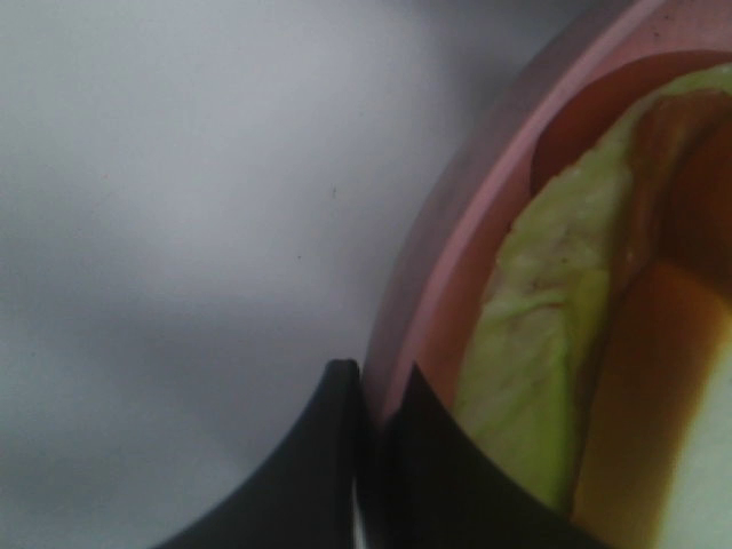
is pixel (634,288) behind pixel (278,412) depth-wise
No
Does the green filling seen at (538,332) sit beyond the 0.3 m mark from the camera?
No
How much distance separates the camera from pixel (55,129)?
It's roughly 0.174 m from the lens.
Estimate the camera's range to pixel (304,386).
Looks like 0.235 m.
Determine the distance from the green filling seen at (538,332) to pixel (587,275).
Approximately 0.015 m.
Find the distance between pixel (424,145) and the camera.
Roughly 0.229 m from the viewpoint.
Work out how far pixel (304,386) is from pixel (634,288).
I'd say 0.152 m.
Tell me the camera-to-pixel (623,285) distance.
0.115 m or so.
